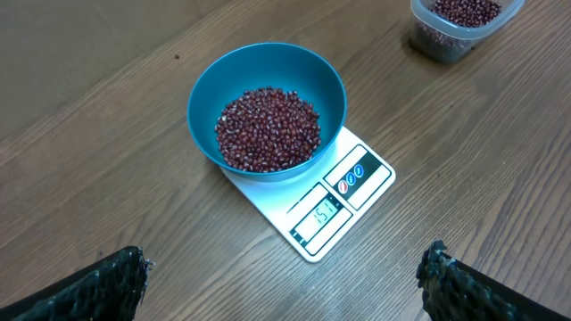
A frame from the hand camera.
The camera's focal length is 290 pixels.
In the gripper's camera frame, the direction toward the bowl @ (x=278, y=65) is up.
The separation between the fingertips and the scale @ (x=312, y=204) measures 0.243 m.
The approach-axis offset between the TCP and the bowl @ (x=278, y=65) is 0.301 m.
